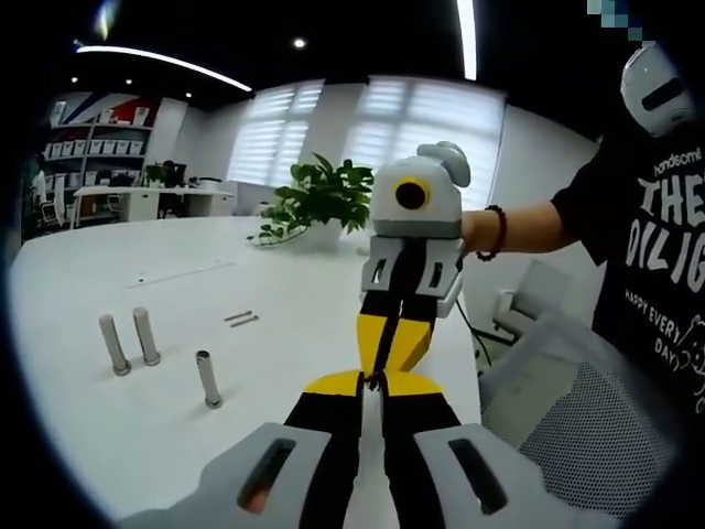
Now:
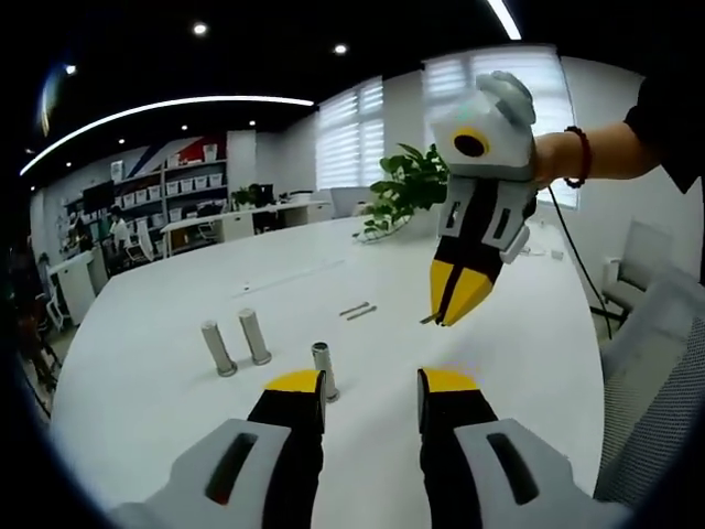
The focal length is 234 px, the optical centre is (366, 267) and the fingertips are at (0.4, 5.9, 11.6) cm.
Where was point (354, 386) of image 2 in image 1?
[236, 394]
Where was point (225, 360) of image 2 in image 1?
[120, 358]
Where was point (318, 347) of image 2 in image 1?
[202, 355]
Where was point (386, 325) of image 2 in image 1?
[267, 337]
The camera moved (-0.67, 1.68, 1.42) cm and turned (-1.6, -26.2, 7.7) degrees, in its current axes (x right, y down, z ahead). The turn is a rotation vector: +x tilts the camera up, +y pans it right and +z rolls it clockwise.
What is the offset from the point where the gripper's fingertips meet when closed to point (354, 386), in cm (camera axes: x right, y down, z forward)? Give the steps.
In image 1: (236, 394)
Lens distortion: too large to triangulate
Depth by eye: about 21.1 cm
Right of the camera: about -1.2 cm
Down from the camera: about 11.8 cm
Offset = (right, down, depth) - fingertips = (-1.2, 11.8, 21.1) - (0.4, 5.9, 11.6) = (-1.6, 5.9, 9.5) cm
Between the fingers? no
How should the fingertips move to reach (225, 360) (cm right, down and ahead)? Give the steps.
In image 1: (120, 358)
Lens distortion: too large to triangulate
Depth by eye: about 20.7 cm
Right of the camera: about -15.5 cm
Down from the camera: about 10.3 cm
Offset = (right, down, depth) - fingertips = (-15.5, 10.3, 20.7) - (0.4, 5.9, 11.6) = (-15.9, 4.4, 9.1) cm
Between the fingers? no
